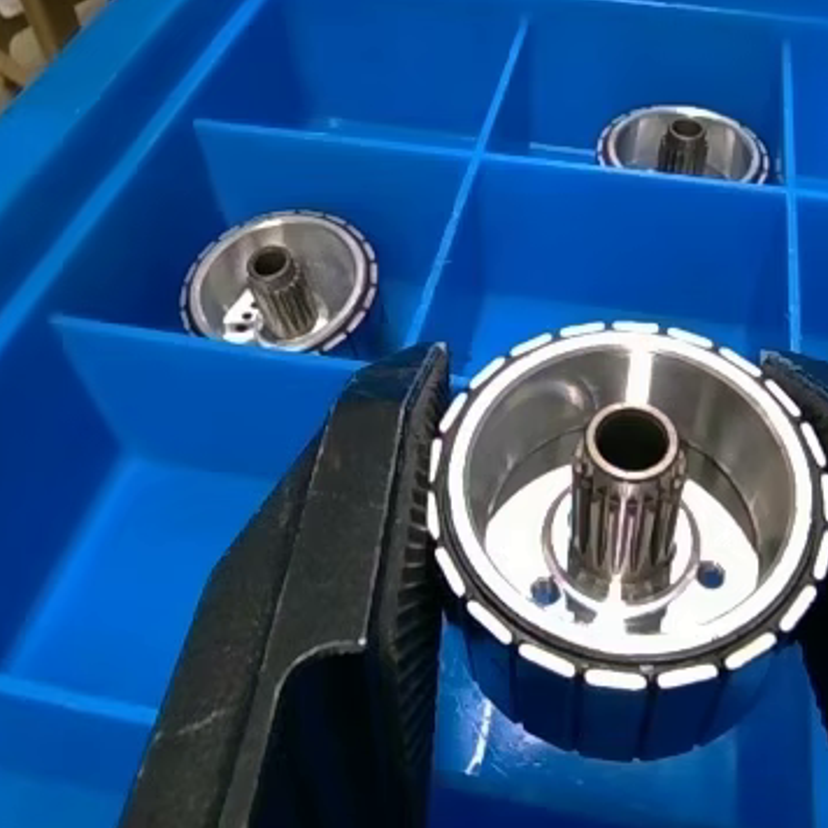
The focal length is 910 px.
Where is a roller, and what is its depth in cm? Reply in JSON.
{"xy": [631, 533], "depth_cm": 7.5}
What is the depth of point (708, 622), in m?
0.07
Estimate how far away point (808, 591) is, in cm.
7.2
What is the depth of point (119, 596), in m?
0.14
